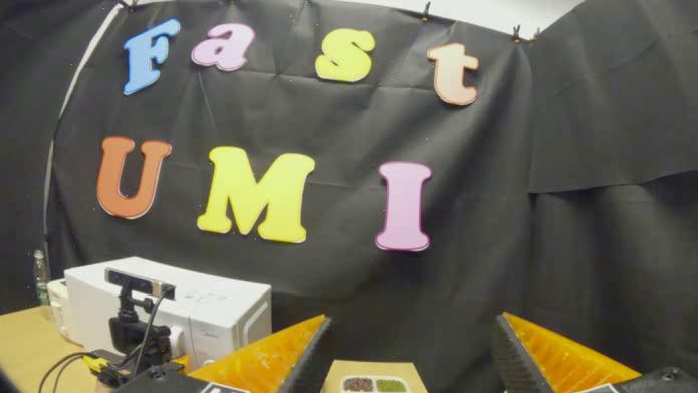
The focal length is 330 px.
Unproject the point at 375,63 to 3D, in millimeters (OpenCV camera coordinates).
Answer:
(77, -535, 1053)

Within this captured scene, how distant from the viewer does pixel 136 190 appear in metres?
0.944

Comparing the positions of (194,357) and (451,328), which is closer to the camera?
(194,357)

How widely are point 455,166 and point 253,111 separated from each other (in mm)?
701

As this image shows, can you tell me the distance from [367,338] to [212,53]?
4.076 feet

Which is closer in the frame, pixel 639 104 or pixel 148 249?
pixel 639 104

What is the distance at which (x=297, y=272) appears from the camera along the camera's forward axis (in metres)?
0.955

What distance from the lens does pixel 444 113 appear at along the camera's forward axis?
101.5 centimetres

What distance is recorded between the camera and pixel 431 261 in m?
0.945

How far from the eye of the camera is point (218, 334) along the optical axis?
0.466 m

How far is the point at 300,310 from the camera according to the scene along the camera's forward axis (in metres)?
0.938

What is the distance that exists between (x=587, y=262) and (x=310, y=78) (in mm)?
1066

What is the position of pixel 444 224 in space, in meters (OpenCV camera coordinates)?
(0.295, 0.101, 0.961)

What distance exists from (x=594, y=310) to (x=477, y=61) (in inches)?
39.92

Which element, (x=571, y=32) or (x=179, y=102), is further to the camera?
(x=179, y=102)

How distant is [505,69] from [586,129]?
452 mm

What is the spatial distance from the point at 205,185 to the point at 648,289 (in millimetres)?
1267

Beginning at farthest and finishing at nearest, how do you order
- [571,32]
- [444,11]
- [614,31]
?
[444,11], [571,32], [614,31]

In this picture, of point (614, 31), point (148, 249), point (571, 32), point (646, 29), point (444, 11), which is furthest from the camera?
point (444, 11)

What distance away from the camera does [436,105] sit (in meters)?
1.017

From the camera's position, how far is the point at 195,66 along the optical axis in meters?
1.009

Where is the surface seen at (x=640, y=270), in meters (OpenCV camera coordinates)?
(0.608, 0.189, 0.455)

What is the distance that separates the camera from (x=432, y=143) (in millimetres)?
993
